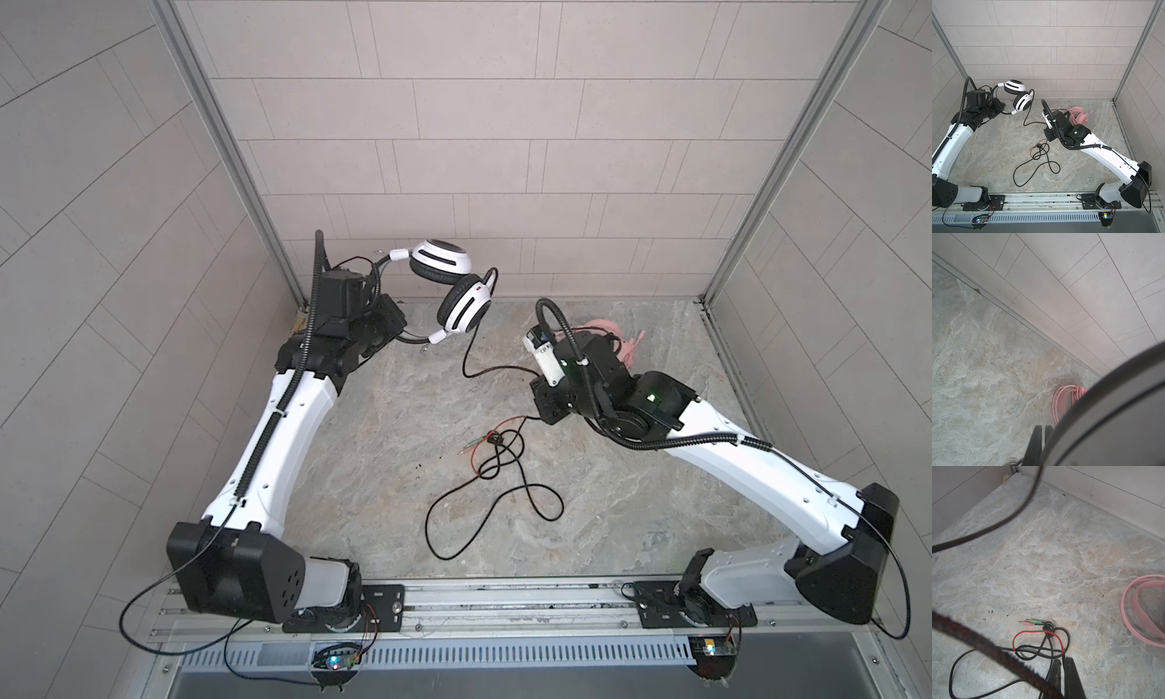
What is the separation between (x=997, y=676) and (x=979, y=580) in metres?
0.262

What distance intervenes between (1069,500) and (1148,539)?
0.329 metres

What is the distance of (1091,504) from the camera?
1.781 ft

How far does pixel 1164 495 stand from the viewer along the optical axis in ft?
1.195

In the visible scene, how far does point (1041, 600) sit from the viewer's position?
38.2 centimetres

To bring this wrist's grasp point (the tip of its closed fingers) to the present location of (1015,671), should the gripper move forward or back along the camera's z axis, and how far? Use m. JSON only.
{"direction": "back", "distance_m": 0.028}

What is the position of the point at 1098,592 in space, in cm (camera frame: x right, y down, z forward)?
(14.8, 3.0, 37.0)

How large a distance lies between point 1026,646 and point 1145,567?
41.5 cm

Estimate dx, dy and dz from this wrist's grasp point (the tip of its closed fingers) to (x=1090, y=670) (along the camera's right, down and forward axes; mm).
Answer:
(92, 143, 205)

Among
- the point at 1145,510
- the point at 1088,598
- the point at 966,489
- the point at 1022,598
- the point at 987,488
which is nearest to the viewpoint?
the point at 1088,598

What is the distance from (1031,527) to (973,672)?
443 mm

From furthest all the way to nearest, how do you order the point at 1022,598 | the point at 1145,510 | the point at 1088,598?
1. the point at 1145,510
2. the point at 1022,598
3. the point at 1088,598

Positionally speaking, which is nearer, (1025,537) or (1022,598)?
(1022,598)

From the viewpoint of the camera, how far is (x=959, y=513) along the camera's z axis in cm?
60.7

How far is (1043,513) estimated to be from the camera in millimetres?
525

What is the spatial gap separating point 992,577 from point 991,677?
0.846ft

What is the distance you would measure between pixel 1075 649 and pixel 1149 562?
0.347 m

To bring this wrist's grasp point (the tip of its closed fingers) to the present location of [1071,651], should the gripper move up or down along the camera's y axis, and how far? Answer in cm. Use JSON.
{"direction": "down", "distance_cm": 10.9}

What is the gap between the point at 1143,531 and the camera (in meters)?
0.440

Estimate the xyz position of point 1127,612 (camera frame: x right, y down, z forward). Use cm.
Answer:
(22.2, 8.0, 33.7)

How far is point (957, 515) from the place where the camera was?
60.7 centimetres

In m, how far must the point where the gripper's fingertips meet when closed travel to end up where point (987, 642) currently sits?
0.057

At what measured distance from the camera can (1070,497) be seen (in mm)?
558

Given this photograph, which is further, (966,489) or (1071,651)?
(966,489)

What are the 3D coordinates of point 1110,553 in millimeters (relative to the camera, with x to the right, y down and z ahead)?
(207, -89, 419)

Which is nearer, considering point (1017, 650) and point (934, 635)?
point (1017, 650)

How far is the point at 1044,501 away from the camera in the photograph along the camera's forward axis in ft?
1.805
